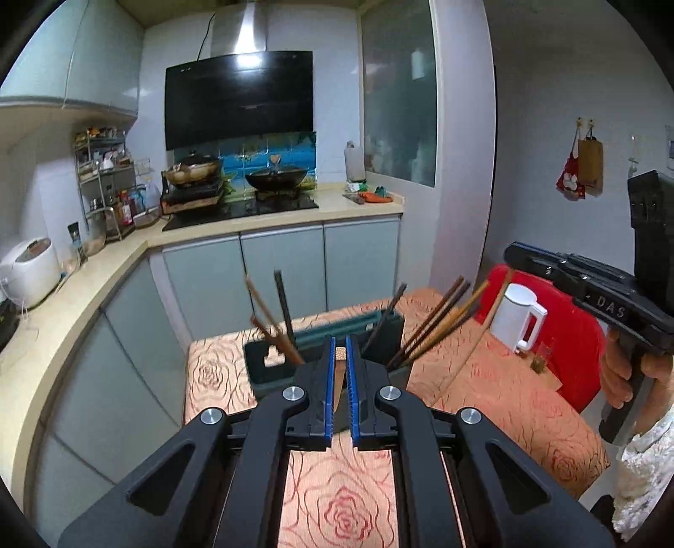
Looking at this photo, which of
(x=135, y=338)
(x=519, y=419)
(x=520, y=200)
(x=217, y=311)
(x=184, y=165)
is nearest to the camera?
(x=519, y=419)

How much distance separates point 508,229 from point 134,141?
2956 mm

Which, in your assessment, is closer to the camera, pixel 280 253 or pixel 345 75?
pixel 280 253

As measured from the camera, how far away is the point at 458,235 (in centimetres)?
101.3

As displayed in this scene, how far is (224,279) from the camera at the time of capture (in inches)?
42.98

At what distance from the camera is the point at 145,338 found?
31.20 inches

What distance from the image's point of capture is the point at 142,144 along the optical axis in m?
1.073

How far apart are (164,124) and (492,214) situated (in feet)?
8.894

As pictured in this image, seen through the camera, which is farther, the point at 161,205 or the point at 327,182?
the point at 327,182

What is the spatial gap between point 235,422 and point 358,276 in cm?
123.9

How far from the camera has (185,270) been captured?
3.323ft

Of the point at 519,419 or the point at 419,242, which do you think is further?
the point at 419,242

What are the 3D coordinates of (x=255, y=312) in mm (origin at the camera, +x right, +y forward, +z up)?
(-398, 1220, -161)

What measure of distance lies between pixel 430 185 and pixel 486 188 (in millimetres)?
276

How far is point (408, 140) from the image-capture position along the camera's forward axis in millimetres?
1029

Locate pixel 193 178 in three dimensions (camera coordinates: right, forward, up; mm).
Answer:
(-664, 1009, 468)

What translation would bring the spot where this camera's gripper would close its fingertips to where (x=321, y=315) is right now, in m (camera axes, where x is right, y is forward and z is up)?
(-0.036, 0.487, -0.050)

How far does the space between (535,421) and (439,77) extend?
1.075 m

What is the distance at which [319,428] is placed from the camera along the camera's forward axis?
64 mm

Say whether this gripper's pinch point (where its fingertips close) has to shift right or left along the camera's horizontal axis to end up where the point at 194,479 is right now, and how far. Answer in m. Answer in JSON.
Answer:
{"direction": "left", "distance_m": 0.032}

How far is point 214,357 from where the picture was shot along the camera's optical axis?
1.601 feet

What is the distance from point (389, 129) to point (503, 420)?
1.320m

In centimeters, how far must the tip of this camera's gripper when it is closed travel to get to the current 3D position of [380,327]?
19.9

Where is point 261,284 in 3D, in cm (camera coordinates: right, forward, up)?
(-34.4, 116.2, -2.2)

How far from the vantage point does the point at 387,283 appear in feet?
4.513

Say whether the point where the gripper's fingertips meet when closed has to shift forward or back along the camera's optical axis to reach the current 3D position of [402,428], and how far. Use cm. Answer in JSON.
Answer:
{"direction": "back", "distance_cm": 7.1}

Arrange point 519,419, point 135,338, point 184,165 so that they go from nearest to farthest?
point 519,419 → point 135,338 → point 184,165
